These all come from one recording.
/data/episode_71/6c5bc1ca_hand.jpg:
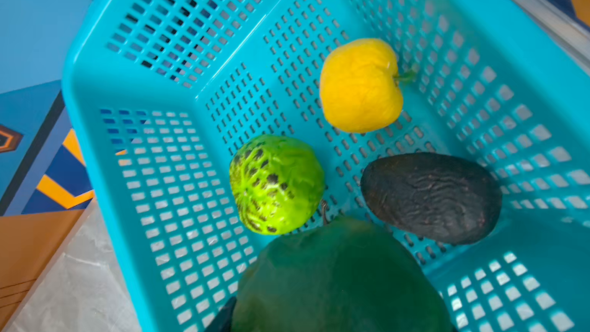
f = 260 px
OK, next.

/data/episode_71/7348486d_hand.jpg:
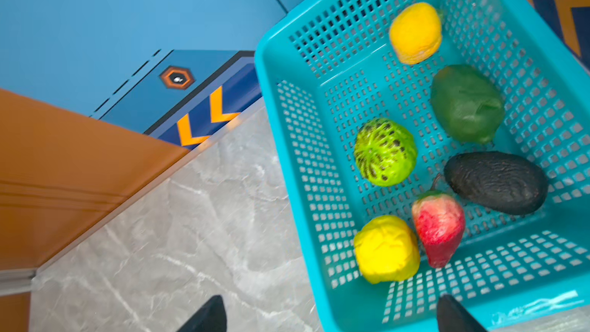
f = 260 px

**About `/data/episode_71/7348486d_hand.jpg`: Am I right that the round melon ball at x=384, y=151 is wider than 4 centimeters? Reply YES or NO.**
YES.

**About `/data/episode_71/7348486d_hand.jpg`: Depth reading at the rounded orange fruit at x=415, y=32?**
About 30.1 centimeters.

